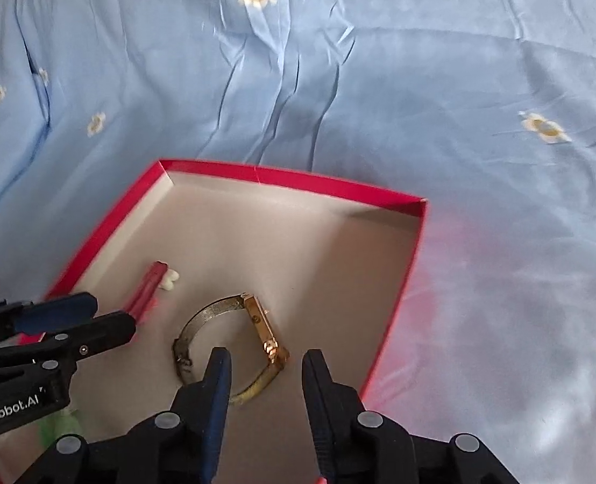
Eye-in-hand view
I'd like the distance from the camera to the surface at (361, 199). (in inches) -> 8 in.
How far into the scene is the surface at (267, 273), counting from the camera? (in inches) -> 8 in.
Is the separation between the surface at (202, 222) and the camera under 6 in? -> No.
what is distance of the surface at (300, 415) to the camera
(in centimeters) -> 14 cm.
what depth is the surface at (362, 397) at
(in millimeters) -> 117 mm.
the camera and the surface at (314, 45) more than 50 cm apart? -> No.
